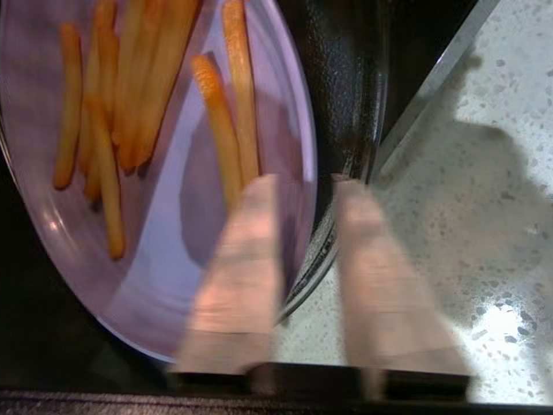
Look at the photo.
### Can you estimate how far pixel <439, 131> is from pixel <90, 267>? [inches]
~7.5 in

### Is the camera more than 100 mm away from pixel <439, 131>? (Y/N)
Y

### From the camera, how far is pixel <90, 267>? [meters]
~0.201 m

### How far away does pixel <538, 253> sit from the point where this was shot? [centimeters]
~15.7 cm

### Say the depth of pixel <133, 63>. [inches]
~6.3 in

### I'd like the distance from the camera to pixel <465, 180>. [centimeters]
~16.6 cm

